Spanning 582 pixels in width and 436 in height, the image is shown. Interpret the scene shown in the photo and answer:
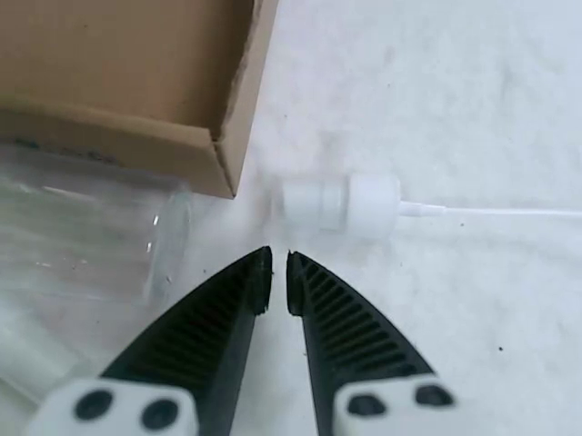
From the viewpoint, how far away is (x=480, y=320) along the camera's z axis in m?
0.152

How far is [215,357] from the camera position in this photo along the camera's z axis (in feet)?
0.300

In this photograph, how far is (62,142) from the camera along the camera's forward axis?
0.125 metres

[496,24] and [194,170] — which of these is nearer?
[194,170]

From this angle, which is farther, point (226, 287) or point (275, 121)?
point (275, 121)

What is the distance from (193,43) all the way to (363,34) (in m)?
0.073

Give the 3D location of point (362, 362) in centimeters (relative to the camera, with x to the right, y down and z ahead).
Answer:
(1.4, 3.2, 8.9)

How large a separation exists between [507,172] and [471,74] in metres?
0.046

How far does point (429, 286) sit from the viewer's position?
0.154 m

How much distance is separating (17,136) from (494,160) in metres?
0.170

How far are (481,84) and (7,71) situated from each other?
19.5 cm

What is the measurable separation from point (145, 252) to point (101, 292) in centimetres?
2.1

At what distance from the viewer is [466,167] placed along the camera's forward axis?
0.166 meters

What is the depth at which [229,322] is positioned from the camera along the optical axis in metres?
0.104

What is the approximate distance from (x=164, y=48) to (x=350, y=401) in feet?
0.503

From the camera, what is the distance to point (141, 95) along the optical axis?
16.4 centimetres

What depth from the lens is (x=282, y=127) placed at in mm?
167

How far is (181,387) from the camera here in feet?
0.268

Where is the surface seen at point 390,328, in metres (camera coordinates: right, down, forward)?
(0.022, 0.027, 0.101)

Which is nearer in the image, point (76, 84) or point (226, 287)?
point (226, 287)

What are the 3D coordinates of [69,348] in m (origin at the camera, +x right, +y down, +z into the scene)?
(-0.079, 0.045, 0.142)
